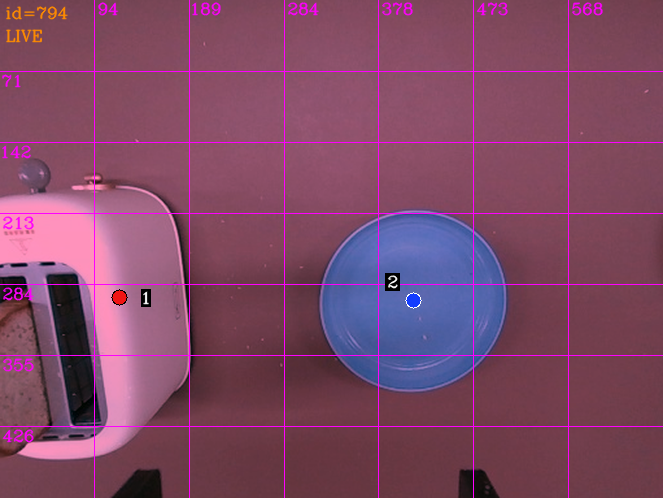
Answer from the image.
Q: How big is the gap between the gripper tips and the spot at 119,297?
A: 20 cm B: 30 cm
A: B
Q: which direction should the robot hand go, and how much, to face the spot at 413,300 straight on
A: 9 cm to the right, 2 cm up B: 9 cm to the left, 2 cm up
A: A
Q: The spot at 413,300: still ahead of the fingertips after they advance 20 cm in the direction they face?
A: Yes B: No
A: A
